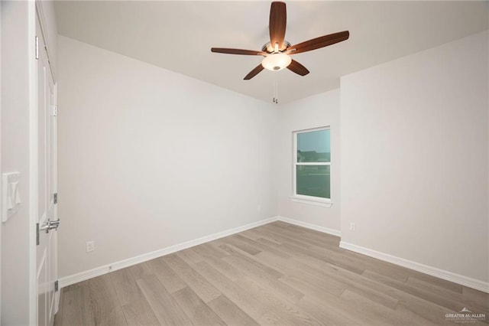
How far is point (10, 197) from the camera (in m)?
0.661
